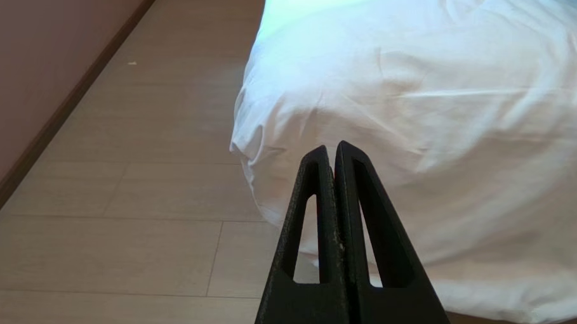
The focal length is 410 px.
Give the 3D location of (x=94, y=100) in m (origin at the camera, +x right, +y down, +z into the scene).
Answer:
(-0.637, -0.202, 1.387)

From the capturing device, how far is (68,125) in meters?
1.29

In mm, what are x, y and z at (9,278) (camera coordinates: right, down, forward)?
(-605, 253, 899)

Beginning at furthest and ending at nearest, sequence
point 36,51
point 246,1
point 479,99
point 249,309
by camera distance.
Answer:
point 246,1 → point 36,51 → point 249,309 → point 479,99

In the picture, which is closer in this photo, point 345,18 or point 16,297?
point 345,18

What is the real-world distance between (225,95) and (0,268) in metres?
0.78

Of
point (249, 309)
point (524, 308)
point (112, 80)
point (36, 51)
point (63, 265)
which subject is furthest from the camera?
point (112, 80)

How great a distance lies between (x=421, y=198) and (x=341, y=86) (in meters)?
0.14

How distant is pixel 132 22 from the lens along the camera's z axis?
179.0 centimetres

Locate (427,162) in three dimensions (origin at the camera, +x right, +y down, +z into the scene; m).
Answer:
(0.133, 0.001, 0.394)

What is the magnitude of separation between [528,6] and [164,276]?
79.6 centimetres

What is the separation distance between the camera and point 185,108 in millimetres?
1333

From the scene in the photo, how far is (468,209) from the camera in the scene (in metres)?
0.42

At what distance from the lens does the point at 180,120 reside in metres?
1.28

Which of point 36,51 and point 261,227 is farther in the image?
point 36,51

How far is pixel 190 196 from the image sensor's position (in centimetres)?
104.6

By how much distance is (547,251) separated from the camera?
464 millimetres

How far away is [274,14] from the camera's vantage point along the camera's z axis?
0.51 metres

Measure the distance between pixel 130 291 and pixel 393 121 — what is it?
27.86 inches

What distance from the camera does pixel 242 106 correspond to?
423 millimetres

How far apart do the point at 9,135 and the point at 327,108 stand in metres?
1.05

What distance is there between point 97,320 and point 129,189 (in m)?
0.36

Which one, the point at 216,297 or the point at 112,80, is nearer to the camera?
the point at 216,297
